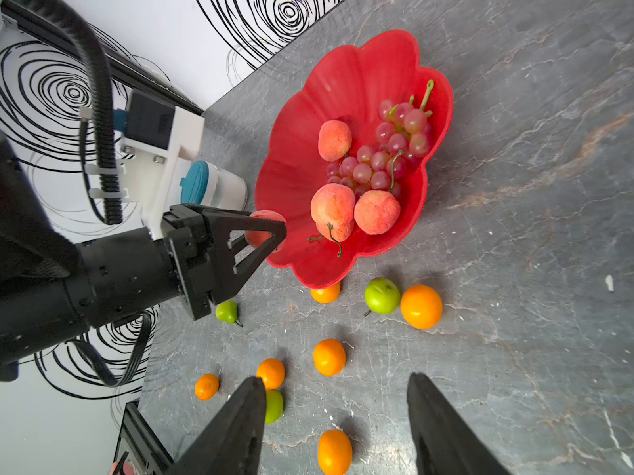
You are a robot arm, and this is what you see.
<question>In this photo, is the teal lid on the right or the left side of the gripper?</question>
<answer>left</answer>
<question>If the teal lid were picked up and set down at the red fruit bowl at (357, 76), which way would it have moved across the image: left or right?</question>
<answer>right</answer>
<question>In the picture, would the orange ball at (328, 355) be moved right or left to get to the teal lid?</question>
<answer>left</answer>
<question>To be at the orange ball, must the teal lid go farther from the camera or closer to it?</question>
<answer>closer</answer>
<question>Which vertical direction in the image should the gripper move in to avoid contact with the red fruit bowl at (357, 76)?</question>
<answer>down</answer>
